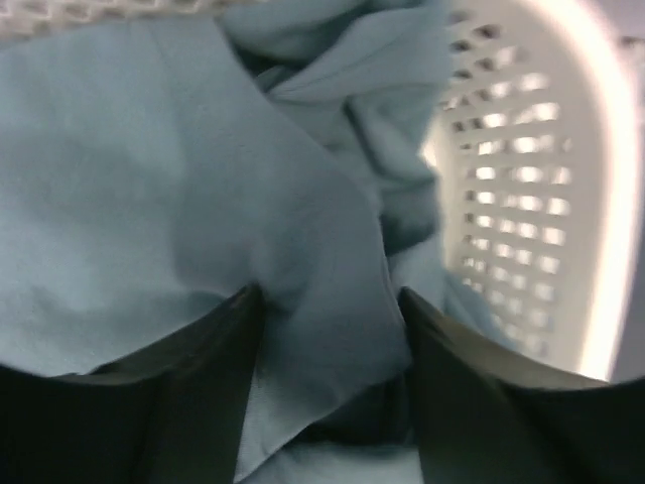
So how far away from us is the shirt @ x=203, y=182 in this picture?
[A] 17.9 cm
[B] 12.7 cm
[C] 25.3 cm
=> B
What's the depth of the point at x=585, y=335 in this frame?
[A] 6.0 cm
[B] 14.3 cm
[C] 9.3 cm
[D] 3.9 cm
=> B
Checking: how far is the point at x=278, y=271 from my camera right now?
[A] 25.5 cm
[B] 12.8 cm
=> B
Determine the distance from the point at x=504, y=166 to the shirt @ x=203, y=182.
[A] 52.4 cm
[B] 12.2 cm
[C] 25.2 cm
=> B
